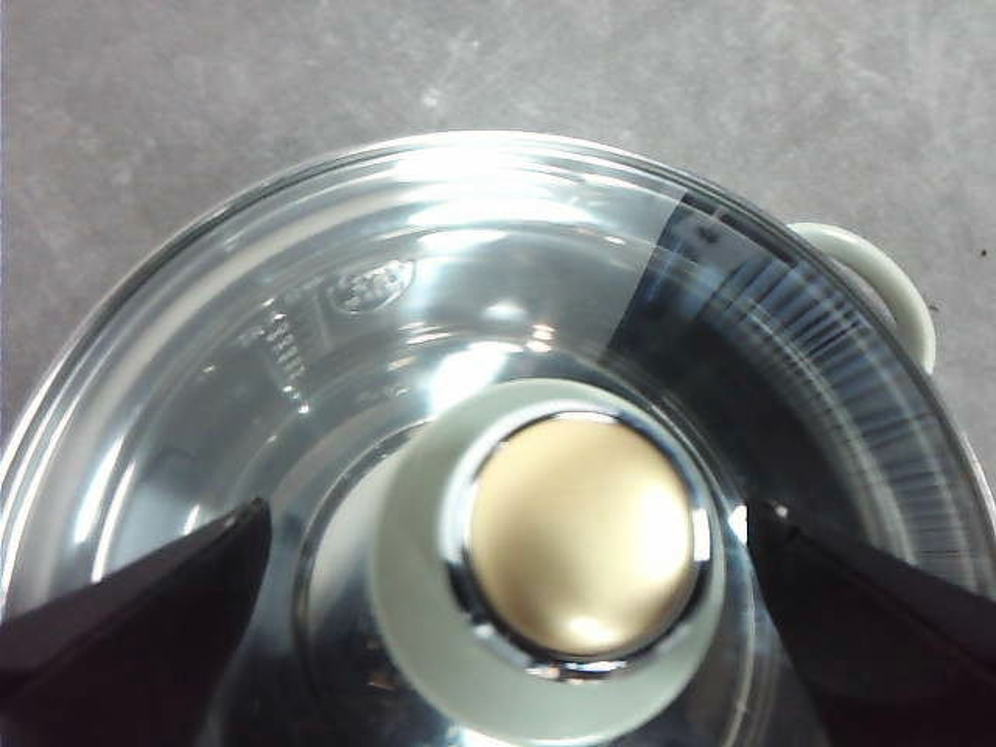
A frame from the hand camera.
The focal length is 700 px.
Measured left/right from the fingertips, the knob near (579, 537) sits 1.2 cm right.
